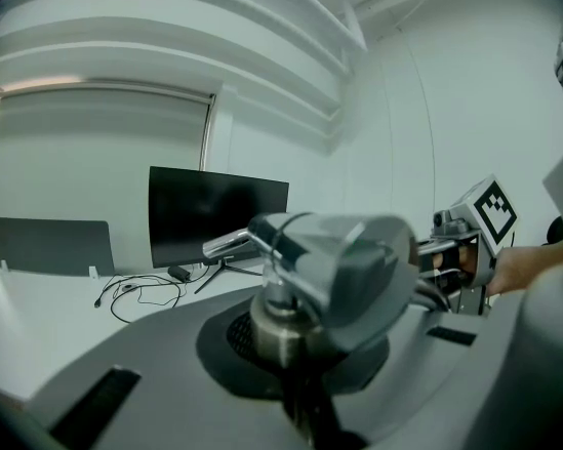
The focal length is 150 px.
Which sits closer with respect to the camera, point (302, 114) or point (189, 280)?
point (189, 280)

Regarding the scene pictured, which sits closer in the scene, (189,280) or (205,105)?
(189,280)

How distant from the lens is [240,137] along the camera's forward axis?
788 millimetres

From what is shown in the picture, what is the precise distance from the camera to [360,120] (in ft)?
3.333

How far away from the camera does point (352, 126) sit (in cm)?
107.4

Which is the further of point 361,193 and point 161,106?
point 361,193

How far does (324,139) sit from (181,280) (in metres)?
1.396

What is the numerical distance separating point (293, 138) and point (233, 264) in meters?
0.917

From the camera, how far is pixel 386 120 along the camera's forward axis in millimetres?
875

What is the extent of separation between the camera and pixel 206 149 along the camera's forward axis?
76.7 centimetres

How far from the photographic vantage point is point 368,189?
1.064 m

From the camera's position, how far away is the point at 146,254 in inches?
27.44

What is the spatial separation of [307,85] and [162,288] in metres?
1.472

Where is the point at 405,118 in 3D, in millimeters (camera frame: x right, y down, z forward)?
(890, -751, 764)

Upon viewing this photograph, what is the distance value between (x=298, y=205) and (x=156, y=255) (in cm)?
92.3

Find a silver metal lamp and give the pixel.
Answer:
(333,269)

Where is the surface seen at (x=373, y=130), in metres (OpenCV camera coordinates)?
(0.719, -0.727, 0.960)

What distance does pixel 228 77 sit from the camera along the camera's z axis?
644 millimetres
